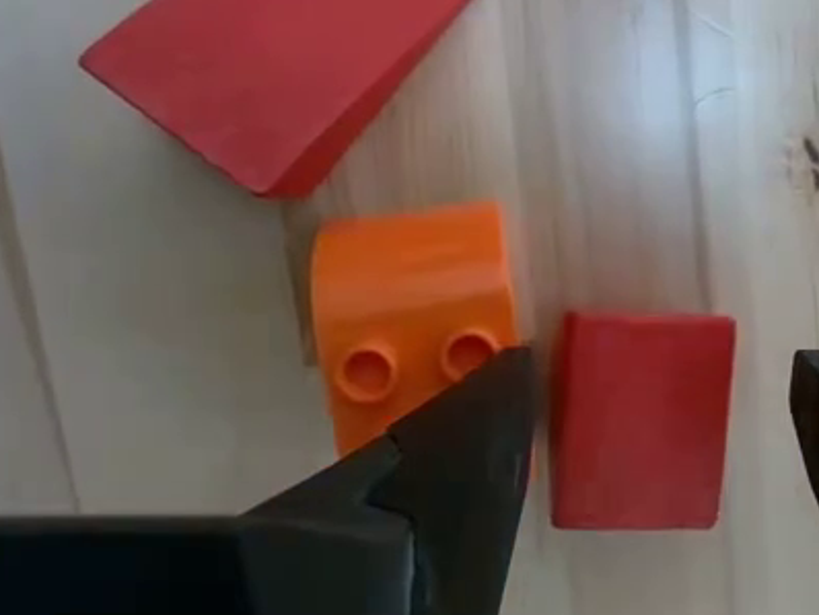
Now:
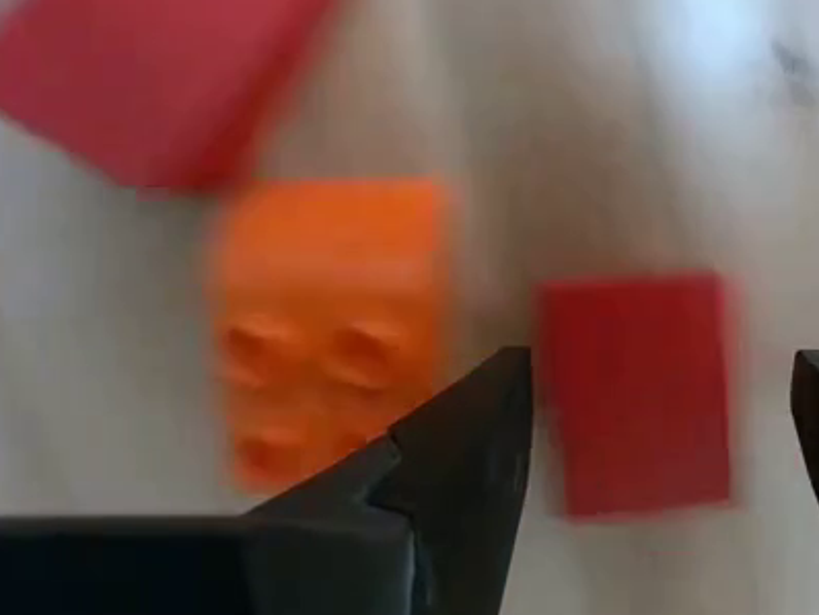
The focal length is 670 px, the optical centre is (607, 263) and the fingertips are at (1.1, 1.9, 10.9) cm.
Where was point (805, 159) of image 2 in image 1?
[813, 234]
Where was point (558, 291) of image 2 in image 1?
[590, 319]
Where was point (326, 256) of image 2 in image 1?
[411, 274]
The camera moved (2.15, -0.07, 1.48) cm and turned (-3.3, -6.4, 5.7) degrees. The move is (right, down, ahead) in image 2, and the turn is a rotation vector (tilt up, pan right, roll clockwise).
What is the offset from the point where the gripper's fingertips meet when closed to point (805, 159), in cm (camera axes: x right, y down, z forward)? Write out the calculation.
Match in image 1: (813, 234)
Lens distortion: small
With the camera's turn undone = (813, 234) rotated by (3.3, 6.4, -5.7) degrees = (893, 168)
Parallax in x = 893 - 805 = 88 px
Pixels from centre = 893 - 607 = 286 px
Depth = (focal length * move right - pixels from centre * move ahead) / parallax = (670 * 2.15 - 286 * 1.48) / 88 = (1440.5 - 423.28) / 88 = 1017.22 / 88 = 11.6 cm
Right of the camera = (x - centre x) * depth / focal length = (805 - 607) * 11.6 / 670 = 3.4 cm
Down from the camera = (y - centre y) * depth / focal length = (159 - 263) * 11.6 / 670 = -1.8 cm
From the fingertips = (right, down, depth) - fingertips = (3.4, -1.8, 11.6) - (1.1, 1.9, 10.9) = (2.3, -3.7, 0.7) cm
Between the fingers? no
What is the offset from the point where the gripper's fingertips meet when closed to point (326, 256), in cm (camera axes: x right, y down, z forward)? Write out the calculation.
Match in image 1: (411, 274)
Lens distortion: small
With the camera's turn undone = (411, 274) rotated by (3.3, 6.4, -5.7) degrees = (490, 251)
Parallax in x = 490 - 326 = 164 px
Pixels from centre = 490 - 607 = -117 px
Depth = (focal length * move right - pixels from centre * move ahead) / parallax = (670 * 2.15 - (-117) * 1.48) / 164 = (1440.5 - (-173.16)) / 164 = 1613.66 / 164 = 9.8 cm
Right of the camera = (x - centre x) * depth / focal length = (326 - 607) * 9.8 / 670 = -4.1 cm
Down from the camera = (y - centre y) * depth / focal length = (256 - 263) * 9.8 / 670 = -0.1 cm
From the fingertips = (right, down, depth) - fingertips = (-4.1, -0.1, 9.8) - (1.1, 1.9, 10.9) = (-5.2, -2.0, -1.1) cm
Between the fingers? no
